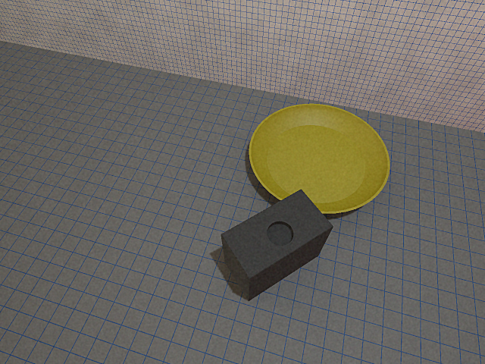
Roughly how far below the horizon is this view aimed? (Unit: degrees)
56
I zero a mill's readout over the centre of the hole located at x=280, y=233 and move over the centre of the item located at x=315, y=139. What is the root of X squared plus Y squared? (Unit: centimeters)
12.4
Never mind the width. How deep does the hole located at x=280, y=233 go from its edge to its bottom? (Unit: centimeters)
0.5
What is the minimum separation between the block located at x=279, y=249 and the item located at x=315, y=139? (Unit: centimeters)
0.6
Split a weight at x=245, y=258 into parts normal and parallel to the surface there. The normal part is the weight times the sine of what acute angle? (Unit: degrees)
90
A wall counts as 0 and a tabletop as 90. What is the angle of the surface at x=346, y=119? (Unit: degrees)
47
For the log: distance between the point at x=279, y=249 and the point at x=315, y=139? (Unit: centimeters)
17.7
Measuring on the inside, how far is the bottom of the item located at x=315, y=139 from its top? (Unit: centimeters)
1.5
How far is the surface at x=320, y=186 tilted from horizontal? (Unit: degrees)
0
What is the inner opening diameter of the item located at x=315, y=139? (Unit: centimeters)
14.3
